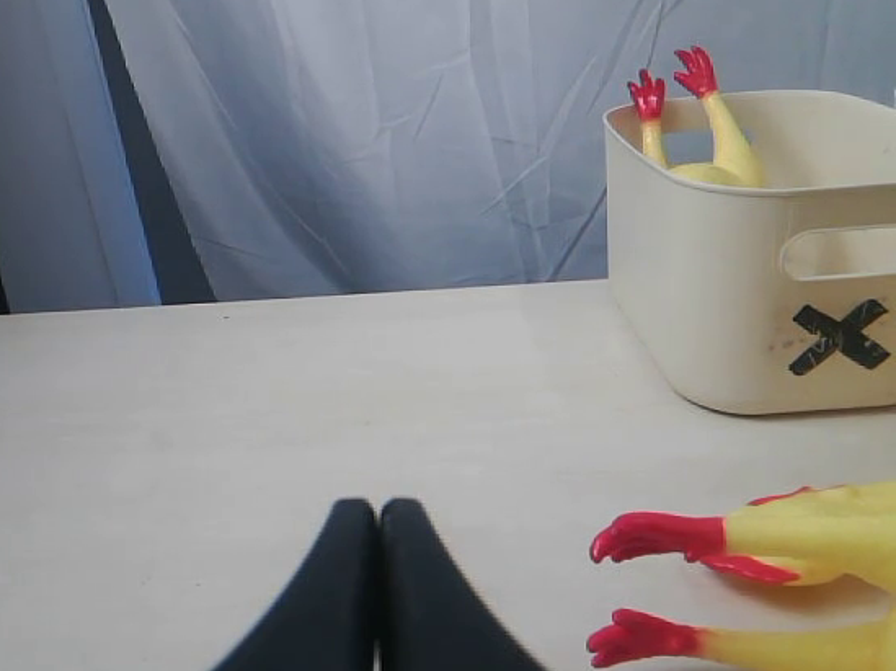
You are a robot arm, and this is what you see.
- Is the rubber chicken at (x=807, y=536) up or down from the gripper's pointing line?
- Down
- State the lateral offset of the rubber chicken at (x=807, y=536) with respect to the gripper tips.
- Right: 18.9cm
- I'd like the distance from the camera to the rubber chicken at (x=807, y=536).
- 35.8cm
